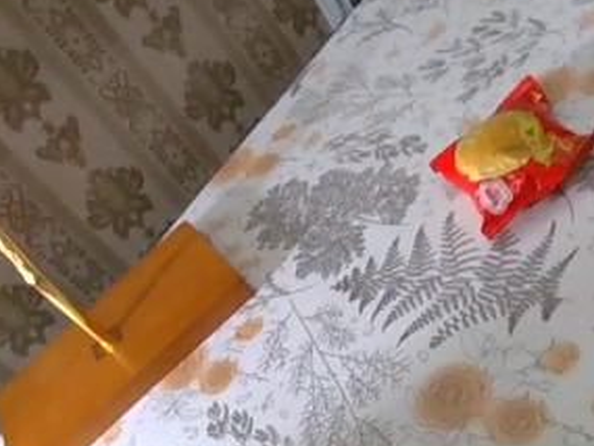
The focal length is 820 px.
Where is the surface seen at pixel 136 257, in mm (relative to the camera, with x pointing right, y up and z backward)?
(-154, -34, -783)

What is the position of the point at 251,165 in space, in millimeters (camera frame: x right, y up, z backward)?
(-39, 47, -704)

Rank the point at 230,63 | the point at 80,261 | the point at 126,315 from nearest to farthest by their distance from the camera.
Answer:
the point at 126,315, the point at 80,261, the point at 230,63

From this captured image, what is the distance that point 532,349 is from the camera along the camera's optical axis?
407 mm

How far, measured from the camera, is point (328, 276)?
54.1 centimetres

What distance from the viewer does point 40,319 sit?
2.400 feet

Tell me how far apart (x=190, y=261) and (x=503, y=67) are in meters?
0.27

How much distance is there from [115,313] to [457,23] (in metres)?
0.36

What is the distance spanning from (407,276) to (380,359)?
0.06 m

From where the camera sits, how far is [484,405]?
0.40 metres

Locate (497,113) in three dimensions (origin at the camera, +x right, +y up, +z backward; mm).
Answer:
(125, 67, -521)

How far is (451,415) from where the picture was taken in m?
0.40

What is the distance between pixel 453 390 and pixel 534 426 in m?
0.05

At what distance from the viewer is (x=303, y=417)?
46.1cm

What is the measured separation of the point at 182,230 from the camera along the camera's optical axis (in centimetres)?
65.7

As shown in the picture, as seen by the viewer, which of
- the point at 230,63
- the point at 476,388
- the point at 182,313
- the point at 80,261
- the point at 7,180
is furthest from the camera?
the point at 230,63

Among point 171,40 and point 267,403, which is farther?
point 171,40

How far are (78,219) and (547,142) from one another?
434 mm

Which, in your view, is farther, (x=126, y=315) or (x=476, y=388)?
(x=126, y=315)

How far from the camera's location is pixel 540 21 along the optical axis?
61.3 cm

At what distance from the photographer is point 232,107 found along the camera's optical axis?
832 millimetres

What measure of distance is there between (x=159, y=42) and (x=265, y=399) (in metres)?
0.41

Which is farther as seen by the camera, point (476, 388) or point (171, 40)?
point (171, 40)
